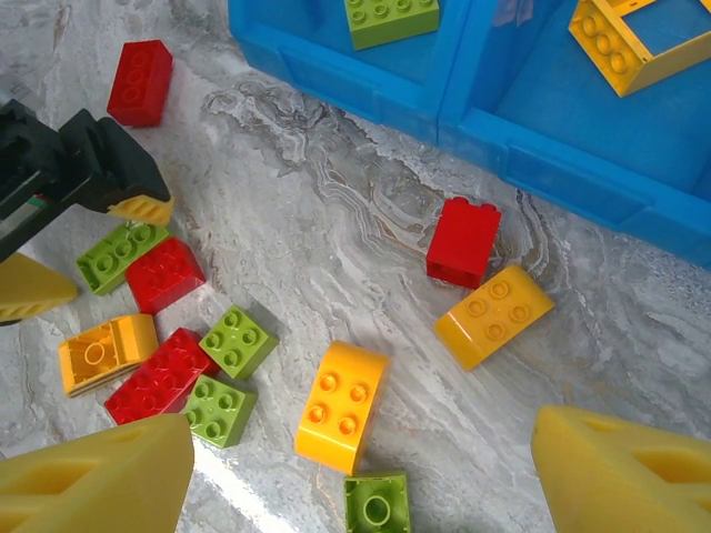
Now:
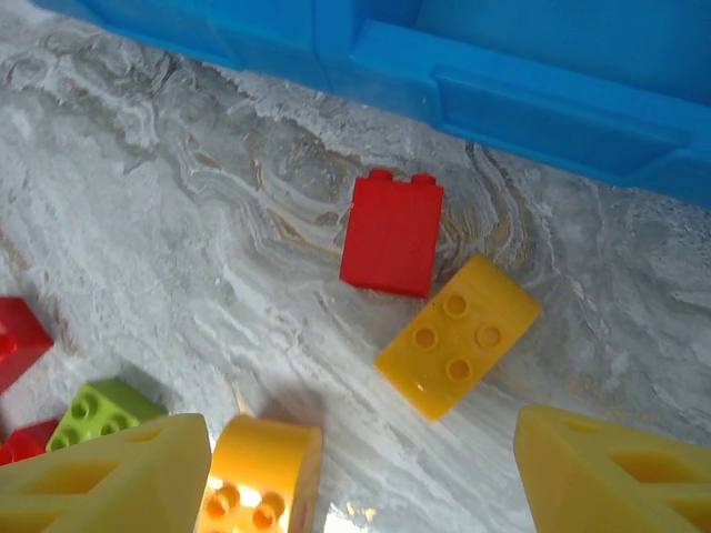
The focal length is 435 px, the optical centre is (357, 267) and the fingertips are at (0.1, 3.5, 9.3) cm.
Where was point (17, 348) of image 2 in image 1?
[191, 274]
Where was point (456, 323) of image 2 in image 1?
[498, 300]
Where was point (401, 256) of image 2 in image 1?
[468, 251]
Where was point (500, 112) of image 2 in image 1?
[544, 172]
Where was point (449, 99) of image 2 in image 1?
[513, 160]
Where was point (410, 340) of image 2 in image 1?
[464, 307]
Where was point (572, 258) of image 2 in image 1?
[581, 279]
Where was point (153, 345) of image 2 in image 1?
[277, 293]
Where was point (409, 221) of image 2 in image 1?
[477, 230]
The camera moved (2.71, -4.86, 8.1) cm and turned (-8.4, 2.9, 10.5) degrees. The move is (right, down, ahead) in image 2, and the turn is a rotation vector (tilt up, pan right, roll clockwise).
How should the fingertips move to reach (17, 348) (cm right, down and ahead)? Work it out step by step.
Same point in image 1: (191, 274)
Lens distortion: small
Without the rotation = (191, 274) rotated by (8.4, -2.9, -10.5) degrees = (163, 243)
Disparity in x = 163 - 17 = 146 px
Pixels from centre = 163 - 357 = -194 px
Depth = (focal length · move right - pixels from centre · move ahead) / disparity = (435 · 2.71 - (-194) · 8.1) / 146 = (1178.85 - (-1571.4)) / 146 = 2750.25 / 146 = 18.8 cm
Right of the camera ≈ -14.9 cm
Down from the camera ≈ 3.6 cm
From the fingertips = (right, down, depth) - fingertips = (-14.9, 3.6, 18.8) - (0.1, 3.5, 9.3) = (-15.0, 0.1, 9.5) cm
Between the fingers? no
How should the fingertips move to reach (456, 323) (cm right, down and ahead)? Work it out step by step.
Same point in image 1: (498, 300)
Lens distortion: small
Without the rotation = (498, 300) rotated by (8.4, -2.9, -10.5) degrees = (472, 212)
Disparity in y = 212 - 323 = -111 px
Pixels from centre = 212 - 267 = -55 px
Depth = (focal length · move down - pixels from centre · move ahead) / disparity = (435 · (-4.86) - (-55) · 8.1) / (-111) = (-2114.1 - (-445.5)) / (-111) = -1668.6 / (-111) = 15.0 cm
Right of the camera = (x - centre x) · depth / focal length = (456 - 357) · 15.0 / 435 = 3.4 cm
Down from the camera = (y - centre y) · depth / focal length = (323 - 267) · 15.0 / 435 = 1.9 cm
From the fingertips = (right, down, depth) - fingertips = (3.4, 1.9, 15.0) - (0.1, 3.5, 9.3) = (3.3, -1.6, 5.7) cm
Between the fingers? no
